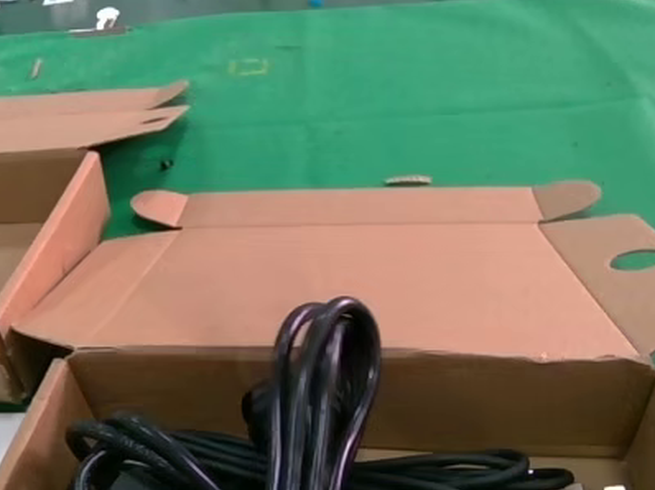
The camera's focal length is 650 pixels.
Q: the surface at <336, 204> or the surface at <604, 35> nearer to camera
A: surface at <336, 204>
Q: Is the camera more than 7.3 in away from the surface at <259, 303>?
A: Yes
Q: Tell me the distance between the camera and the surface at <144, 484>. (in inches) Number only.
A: 9.0
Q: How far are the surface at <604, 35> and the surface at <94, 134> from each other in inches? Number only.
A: 19.0
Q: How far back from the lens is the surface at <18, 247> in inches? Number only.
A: 17.0
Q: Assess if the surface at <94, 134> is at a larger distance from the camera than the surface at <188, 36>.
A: No
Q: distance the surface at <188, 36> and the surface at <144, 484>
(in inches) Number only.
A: 23.3
